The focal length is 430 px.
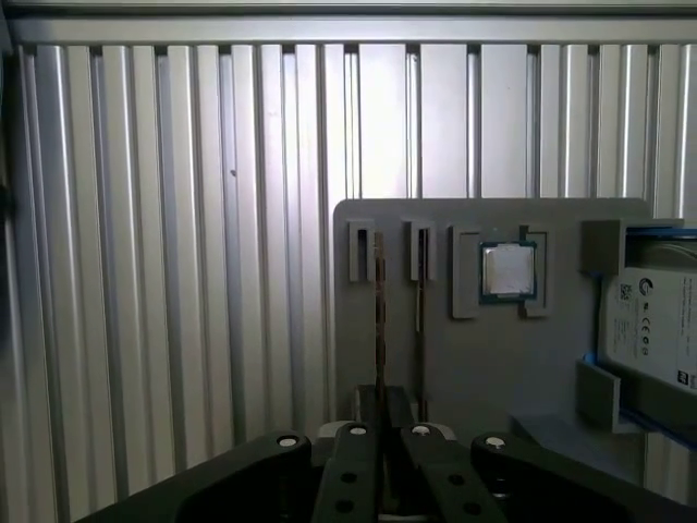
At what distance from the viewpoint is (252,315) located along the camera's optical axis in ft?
0.920

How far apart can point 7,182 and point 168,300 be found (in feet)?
0.407

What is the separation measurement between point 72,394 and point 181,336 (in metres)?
0.082

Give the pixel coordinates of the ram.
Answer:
(379, 312)

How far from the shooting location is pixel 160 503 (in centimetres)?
7.8

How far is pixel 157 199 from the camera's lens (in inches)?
10.75

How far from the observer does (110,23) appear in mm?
265

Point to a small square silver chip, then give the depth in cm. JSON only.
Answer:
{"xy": [508, 270], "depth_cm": 26.5}

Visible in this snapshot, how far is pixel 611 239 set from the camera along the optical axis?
0.246m

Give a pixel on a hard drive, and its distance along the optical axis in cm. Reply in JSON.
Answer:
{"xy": [653, 327], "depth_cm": 23.0}

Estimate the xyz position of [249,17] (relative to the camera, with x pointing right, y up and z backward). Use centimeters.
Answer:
(-6.2, 15.6, -26.9)

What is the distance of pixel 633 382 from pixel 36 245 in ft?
1.227

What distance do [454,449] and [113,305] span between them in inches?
9.86

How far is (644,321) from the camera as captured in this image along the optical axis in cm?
23.6

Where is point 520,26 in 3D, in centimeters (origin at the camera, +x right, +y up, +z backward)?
(11.0, 15.3, -27.3)

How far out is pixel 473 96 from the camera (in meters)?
0.275

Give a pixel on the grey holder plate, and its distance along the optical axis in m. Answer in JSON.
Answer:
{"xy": [468, 371], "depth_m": 0.281}

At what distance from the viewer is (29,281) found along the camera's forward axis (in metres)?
0.274
